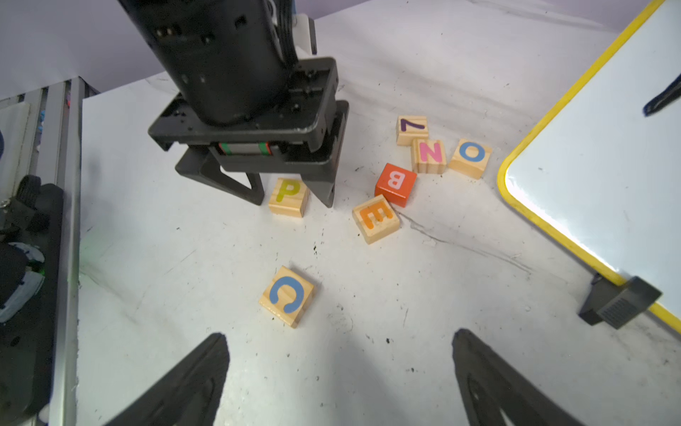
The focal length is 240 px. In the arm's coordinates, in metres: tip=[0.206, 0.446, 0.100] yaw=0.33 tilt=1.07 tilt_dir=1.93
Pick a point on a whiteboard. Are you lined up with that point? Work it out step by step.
Whiteboard: at (594, 175)
Going straight down, the gripper lands at: (343, 360)
Gap right in the image ~ 0.179 m
Gap up in the image ~ 0.102 m
Image right, in the arm's axes = (cos(yaw), sin(yaw)) = (cos(0.33), sin(0.33)) = (0.946, 0.324)
Image up, in the arm's axes = (-sin(yaw), cos(yaw)) = (-0.324, 0.946)
Move = gap right * image right + gap up * image up = 0.179 * (0.946, 0.324) + 0.102 * (-0.324, 0.946) = (0.136, 0.154) m
New position = tip + move = (0.206, 0.446) + (0.136, 0.154) = (0.342, 0.600) m
Distance to move = sqrt(0.136**2 + 0.154**2) = 0.205 m
Lined up (within 0.02 m)? 0.205 >= 0.02, so no
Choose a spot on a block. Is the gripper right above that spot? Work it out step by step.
Block: at (289, 293)
Going straight down, the gripper lands at: (343, 360)
Gap right in the image ~ -0.037 m
Gap up in the image ~ 0.037 m
Image right, in the arm's axes = (cos(yaw), sin(yaw)) = (cos(0.33), sin(0.33)) = (0.946, 0.324)
Image up, in the arm's axes = (-sin(yaw), cos(yaw)) = (-0.324, 0.946)
Move = gap right * image right + gap up * image up = -0.037 * (0.946, 0.324) + 0.037 * (-0.324, 0.946) = (-0.047, 0.023) m
New position = tip + move = (0.206, 0.446) + (-0.047, 0.023) = (0.159, 0.469) m
Distance to move = sqrt((-0.047)**2 + 0.023**2) = 0.052 m
Lined up (within 0.02 m)? 0.052 >= 0.02, so no
